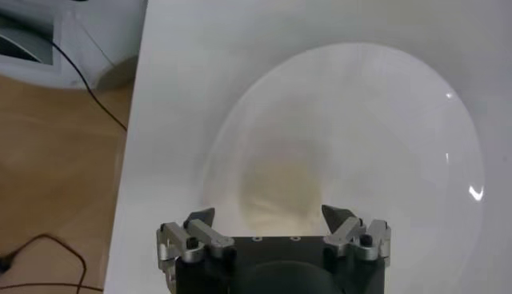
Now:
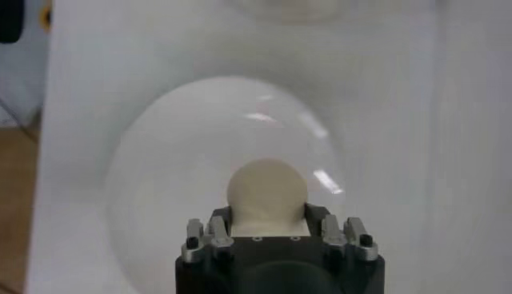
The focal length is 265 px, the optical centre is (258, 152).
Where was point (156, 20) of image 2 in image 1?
out of view
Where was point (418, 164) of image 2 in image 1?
out of view
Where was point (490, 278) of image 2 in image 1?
out of view
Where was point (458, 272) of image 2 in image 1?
out of view
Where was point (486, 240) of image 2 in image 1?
out of view
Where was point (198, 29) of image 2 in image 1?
out of view
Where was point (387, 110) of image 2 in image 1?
out of view
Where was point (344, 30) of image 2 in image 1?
out of view
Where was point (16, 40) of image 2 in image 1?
out of view
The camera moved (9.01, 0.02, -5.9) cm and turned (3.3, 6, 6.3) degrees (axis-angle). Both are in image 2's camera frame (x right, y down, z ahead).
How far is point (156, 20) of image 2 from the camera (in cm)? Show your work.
Match in image 1: out of view, so can't triangulate
Depth ≈ 31.5 cm
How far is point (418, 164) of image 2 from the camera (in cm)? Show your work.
Match in image 1: out of view, so can't triangulate
Depth ≈ 44.2 cm
